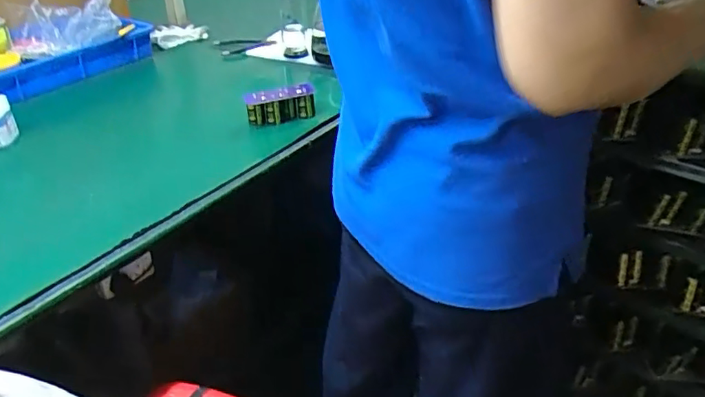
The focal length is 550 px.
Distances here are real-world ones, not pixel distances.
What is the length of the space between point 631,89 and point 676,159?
30.7cm

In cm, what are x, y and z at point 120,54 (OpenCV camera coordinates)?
(-59.6, -37.0, 138.3)

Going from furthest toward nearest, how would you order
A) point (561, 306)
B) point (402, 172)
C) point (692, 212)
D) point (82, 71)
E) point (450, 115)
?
1. point (82, 71)
2. point (561, 306)
3. point (692, 212)
4. point (402, 172)
5. point (450, 115)

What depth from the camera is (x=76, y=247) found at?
115.6 cm

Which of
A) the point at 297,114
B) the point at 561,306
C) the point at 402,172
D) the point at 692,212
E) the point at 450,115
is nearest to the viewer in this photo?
the point at 450,115

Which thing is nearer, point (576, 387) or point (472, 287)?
point (472, 287)

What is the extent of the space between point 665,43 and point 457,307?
332mm

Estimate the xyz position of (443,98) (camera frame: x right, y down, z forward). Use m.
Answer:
(0.087, -0.097, 0.534)

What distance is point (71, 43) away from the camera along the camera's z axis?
1.358m

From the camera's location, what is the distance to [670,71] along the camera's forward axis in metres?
0.490

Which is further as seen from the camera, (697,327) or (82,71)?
(82,71)

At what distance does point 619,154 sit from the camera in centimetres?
79.3

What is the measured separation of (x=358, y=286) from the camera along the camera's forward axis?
2.967 feet

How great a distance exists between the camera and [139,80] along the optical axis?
1384mm

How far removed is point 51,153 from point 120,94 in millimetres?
235

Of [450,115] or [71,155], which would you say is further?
[71,155]

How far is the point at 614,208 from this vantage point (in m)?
0.844

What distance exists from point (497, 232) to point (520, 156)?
0.299 ft

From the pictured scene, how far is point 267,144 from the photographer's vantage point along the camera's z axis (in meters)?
1.079

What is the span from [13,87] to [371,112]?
967 mm

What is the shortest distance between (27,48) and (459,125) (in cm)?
124.9

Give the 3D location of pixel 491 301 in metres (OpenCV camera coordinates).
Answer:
(0.153, 0.113, 0.617)

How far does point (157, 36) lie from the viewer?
1579mm
